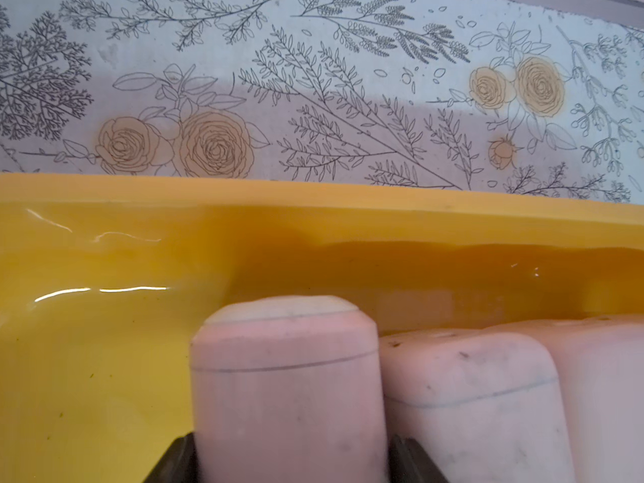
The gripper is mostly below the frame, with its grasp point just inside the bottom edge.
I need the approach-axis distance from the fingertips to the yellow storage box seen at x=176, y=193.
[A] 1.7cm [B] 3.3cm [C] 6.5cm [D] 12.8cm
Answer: B
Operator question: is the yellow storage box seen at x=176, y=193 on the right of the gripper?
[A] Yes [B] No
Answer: B
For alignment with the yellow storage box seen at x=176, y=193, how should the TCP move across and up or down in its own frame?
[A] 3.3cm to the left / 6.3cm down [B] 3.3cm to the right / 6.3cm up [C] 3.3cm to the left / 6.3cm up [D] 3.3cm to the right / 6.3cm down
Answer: C
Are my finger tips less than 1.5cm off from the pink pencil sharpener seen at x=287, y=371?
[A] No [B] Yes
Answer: A
